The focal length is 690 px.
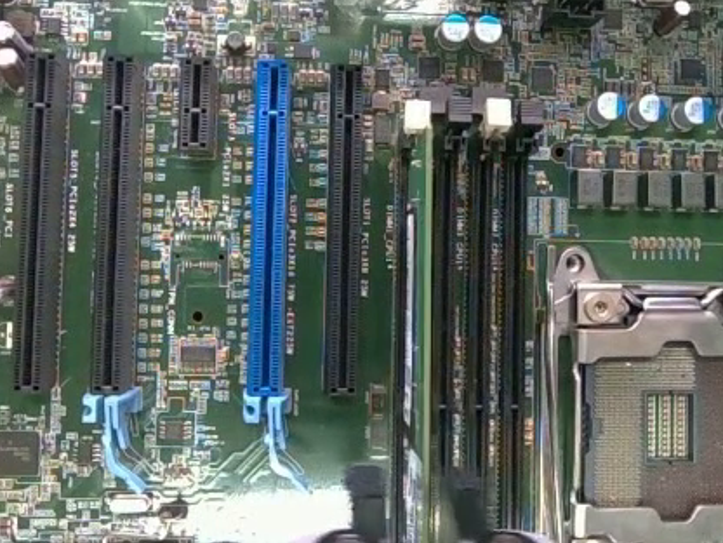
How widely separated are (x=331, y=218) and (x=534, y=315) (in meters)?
0.065

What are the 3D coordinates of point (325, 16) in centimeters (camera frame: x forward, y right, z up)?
(19.5, -1.0, 7.4)

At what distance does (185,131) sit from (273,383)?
72 millimetres

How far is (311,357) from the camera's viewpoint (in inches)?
7.65

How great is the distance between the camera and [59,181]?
0.616ft

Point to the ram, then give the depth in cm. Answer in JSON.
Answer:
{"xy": [416, 385], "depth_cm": 17.6}

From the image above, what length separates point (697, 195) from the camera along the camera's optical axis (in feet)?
0.642

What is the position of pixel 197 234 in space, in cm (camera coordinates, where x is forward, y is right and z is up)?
(19.3, -4.6, 1.1)

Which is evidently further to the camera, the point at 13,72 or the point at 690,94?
the point at 690,94

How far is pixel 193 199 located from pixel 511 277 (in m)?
0.093

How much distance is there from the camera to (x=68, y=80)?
0.190 meters

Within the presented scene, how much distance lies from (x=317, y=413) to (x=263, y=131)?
0.080 meters

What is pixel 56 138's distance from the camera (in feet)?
0.607

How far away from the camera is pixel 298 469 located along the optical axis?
0.194 metres

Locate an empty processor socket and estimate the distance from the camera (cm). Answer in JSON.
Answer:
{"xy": [669, 418], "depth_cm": 19.8}

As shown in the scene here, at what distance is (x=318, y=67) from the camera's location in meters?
0.195

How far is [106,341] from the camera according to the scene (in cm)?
18.7
